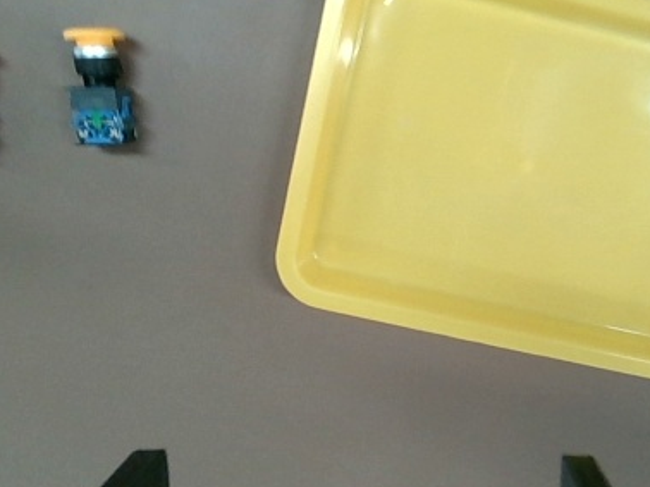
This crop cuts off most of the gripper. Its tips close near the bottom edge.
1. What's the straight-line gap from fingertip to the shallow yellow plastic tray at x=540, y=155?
36.5 cm
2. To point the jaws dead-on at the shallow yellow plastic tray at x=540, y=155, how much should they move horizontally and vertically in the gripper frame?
right by 10.7 cm, up by 7.3 cm
